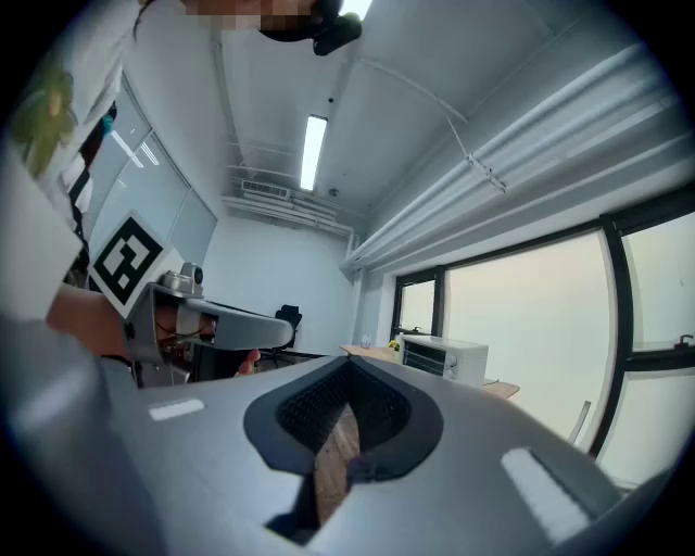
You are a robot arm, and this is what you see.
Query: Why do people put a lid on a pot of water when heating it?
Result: A lid traps heat and steam, so the water boils faster.
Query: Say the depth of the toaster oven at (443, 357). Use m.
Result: around 0.63 metres
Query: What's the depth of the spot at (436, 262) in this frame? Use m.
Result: around 1.78 metres
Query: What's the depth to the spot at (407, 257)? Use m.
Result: around 2.14 metres
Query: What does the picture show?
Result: A fisheye view over a grey gripper in a white-walled room, with large windows on the right and a person partly visible on the left.
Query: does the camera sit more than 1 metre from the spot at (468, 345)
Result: no
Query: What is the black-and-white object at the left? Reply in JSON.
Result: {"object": "square marker with a black-and-white pattern"}
